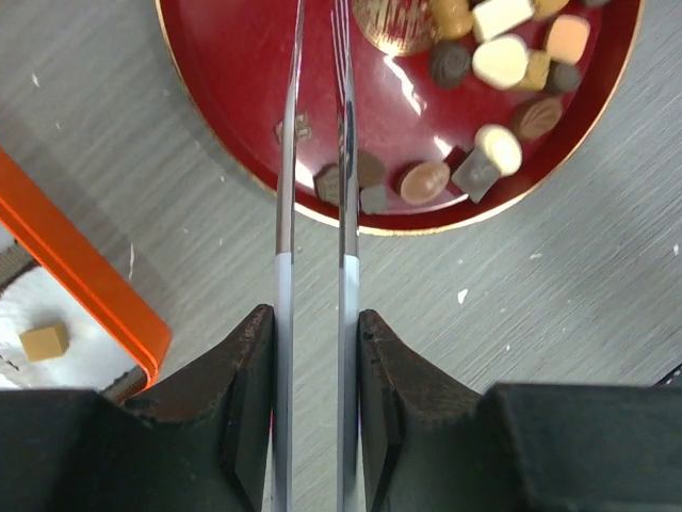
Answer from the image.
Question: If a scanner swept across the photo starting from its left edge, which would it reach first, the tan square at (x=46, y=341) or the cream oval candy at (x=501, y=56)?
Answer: the tan square

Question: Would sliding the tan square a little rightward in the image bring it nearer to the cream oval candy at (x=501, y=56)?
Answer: yes

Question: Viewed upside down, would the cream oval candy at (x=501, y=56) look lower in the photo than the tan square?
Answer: yes

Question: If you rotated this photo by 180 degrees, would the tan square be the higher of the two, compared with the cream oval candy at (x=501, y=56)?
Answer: yes

